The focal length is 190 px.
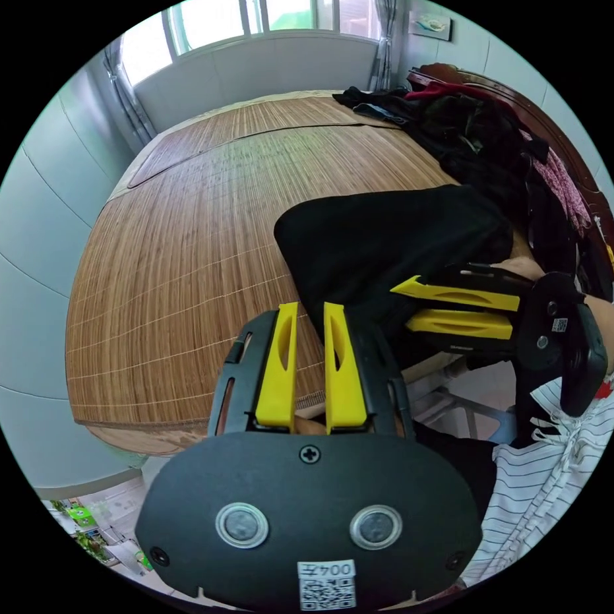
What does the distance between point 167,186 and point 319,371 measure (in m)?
0.74

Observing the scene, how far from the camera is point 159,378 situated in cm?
26.2

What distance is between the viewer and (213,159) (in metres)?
0.47

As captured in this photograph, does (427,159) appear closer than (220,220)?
No

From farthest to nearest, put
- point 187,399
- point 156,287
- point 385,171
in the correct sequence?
1. point 385,171
2. point 156,287
3. point 187,399

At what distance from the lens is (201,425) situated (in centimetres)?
23.8

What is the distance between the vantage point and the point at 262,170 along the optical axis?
0.43 metres

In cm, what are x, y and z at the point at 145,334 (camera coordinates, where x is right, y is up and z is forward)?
(-32.7, -5.4, 29.1)

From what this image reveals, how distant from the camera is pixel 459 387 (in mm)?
752

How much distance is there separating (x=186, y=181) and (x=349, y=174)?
506 millimetres

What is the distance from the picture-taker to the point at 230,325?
29.1cm

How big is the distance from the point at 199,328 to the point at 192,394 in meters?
0.11

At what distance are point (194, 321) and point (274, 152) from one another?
21.41 inches

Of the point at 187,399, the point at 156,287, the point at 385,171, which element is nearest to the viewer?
the point at 187,399

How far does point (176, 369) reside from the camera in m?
0.27

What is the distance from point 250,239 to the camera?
34.9cm

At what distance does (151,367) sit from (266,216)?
1.256 feet

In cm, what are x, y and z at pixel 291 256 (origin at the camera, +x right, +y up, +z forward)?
(-2.3, 7.5, 27.3)

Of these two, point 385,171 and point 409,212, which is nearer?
point 409,212

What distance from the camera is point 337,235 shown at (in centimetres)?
26.7

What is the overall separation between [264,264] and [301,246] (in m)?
0.09

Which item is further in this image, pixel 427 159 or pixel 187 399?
pixel 427 159

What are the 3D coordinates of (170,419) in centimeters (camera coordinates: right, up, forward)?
(-24.1, -19.4, 23.8)
